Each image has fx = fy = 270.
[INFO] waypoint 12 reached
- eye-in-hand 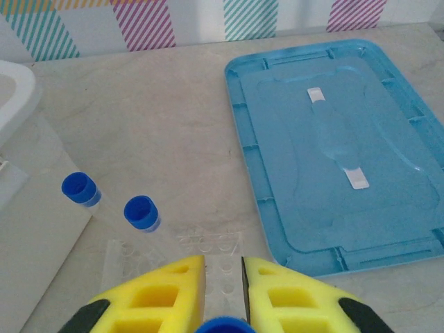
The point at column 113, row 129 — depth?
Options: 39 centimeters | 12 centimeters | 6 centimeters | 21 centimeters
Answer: 39 centimeters
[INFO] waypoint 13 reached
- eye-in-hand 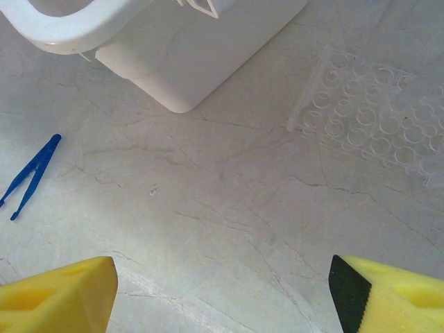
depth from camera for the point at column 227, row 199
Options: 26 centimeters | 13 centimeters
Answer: 26 centimeters
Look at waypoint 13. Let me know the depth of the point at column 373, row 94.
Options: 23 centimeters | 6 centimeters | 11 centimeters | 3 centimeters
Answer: 23 centimeters
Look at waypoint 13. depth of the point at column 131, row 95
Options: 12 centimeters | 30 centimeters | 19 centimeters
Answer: 30 centimeters
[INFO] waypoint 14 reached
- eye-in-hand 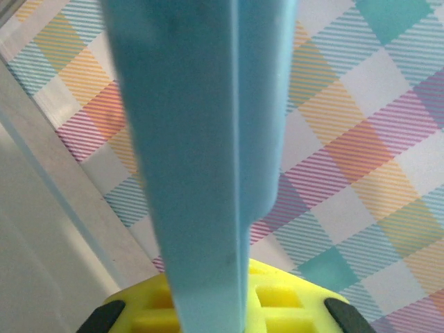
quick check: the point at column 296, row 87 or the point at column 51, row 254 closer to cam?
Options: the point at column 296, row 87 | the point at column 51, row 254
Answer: the point at column 51, row 254
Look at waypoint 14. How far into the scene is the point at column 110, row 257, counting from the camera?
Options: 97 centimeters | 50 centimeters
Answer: 50 centimeters
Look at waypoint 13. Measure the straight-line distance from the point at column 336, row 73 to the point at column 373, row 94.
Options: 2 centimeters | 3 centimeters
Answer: 3 centimeters
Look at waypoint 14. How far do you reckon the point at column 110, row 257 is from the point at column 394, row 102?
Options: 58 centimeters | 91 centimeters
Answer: 58 centimeters
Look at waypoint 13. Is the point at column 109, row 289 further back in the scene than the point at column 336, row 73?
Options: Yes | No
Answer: No
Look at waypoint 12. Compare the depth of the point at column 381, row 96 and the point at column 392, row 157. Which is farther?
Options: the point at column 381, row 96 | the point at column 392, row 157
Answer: the point at column 381, row 96
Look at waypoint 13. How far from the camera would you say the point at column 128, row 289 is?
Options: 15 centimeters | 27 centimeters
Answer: 27 centimeters
